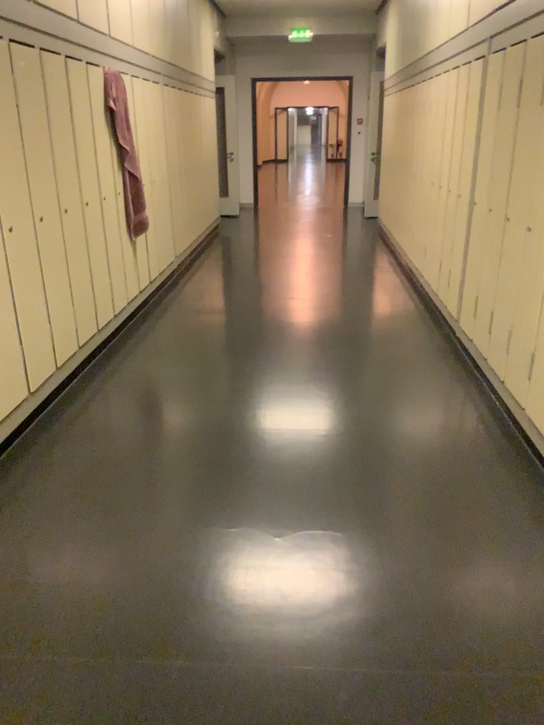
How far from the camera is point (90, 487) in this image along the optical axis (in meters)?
2.48

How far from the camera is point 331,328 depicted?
4.38 metres

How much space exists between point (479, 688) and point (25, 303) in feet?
7.88

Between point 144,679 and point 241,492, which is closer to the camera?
point 144,679

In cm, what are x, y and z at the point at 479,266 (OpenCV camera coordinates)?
(119, -50, 341)

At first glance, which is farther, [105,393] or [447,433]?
[105,393]

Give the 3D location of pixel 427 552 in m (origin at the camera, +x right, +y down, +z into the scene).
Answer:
(0.55, 0.69, 2.08)

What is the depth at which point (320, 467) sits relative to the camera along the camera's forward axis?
261cm

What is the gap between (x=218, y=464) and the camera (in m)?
2.64

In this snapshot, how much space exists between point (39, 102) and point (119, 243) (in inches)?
54.0

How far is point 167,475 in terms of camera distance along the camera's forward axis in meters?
2.56

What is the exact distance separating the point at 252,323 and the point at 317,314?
0.54m

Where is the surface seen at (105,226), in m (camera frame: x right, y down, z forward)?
(-1.08, -0.83, 3.89)

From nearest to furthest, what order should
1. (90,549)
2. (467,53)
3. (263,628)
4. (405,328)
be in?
(263,628) < (90,549) < (467,53) < (405,328)

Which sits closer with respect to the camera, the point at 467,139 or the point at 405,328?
the point at 467,139

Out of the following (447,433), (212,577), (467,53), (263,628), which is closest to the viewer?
(263,628)

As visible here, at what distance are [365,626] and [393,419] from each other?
1373mm

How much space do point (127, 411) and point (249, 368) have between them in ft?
2.81

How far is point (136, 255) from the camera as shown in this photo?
462cm

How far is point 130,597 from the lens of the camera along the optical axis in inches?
74.7

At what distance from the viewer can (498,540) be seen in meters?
2.15

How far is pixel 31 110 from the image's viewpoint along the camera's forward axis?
2.81m

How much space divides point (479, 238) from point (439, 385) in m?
0.87
